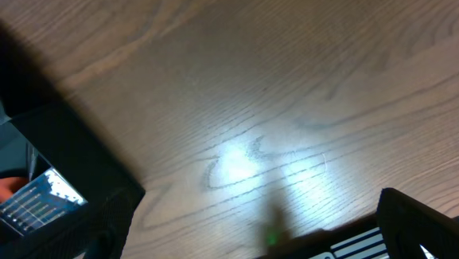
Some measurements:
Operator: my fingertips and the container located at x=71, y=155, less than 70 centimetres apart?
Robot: Yes
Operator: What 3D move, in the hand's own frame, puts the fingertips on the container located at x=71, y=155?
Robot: Left by 22.9 centimetres, down by 11.0 centimetres and forward by 19.9 centimetres
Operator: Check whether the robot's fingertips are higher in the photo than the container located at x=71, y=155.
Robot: No
